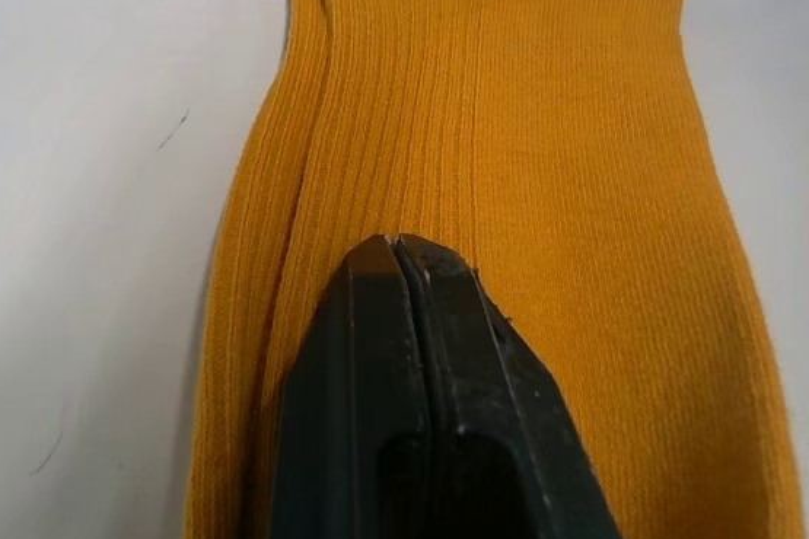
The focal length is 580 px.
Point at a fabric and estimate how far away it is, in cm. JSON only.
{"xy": [483, 96], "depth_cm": 12.2}
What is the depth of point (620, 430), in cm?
8.3
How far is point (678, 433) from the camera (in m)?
0.08
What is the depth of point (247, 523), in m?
0.08
